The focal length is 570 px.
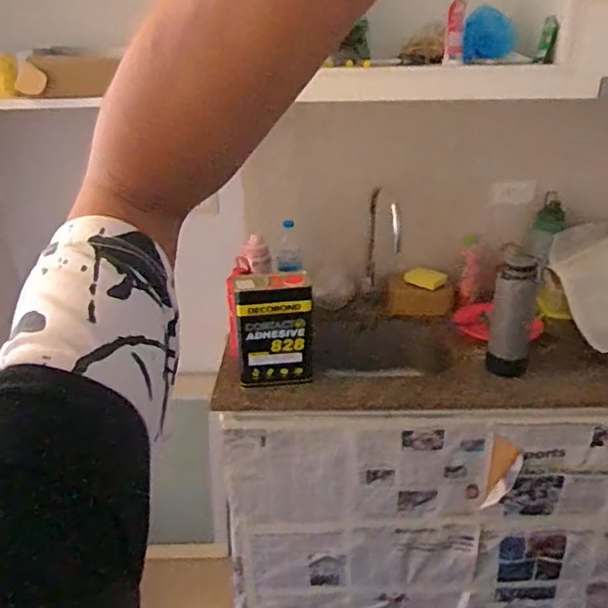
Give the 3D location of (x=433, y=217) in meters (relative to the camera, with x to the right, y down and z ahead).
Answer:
(0.373, -0.249, 1.644)

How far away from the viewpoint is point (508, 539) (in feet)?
4.700

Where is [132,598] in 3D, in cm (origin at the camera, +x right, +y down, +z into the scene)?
(-9.2, 15.9, 30.8)

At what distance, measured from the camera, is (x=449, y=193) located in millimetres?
1645

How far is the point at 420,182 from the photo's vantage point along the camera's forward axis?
5.308ft

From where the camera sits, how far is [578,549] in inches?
57.21

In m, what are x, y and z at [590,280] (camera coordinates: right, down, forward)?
(0.711, -0.059, 1.415)

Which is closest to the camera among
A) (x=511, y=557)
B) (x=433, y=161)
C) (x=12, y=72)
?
(x=12, y=72)

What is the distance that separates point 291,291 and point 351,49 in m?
0.617

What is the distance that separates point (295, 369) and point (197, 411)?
2.552 feet

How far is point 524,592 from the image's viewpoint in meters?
1.497

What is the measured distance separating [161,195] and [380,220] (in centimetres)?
138.6

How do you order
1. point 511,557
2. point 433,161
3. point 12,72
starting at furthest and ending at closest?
point 433,161 → point 511,557 → point 12,72

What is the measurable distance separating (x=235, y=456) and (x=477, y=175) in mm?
1038

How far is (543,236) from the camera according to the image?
1.568 metres

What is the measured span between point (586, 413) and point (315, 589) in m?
0.832

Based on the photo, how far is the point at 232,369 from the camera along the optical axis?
128.4cm

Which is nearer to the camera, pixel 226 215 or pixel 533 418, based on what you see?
pixel 533 418

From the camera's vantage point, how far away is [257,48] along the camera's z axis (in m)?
0.224

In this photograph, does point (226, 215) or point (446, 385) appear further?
point (226, 215)

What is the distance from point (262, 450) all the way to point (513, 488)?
596 mm

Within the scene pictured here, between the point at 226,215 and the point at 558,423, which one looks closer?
the point at 558,423

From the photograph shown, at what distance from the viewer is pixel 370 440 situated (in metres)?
1.326
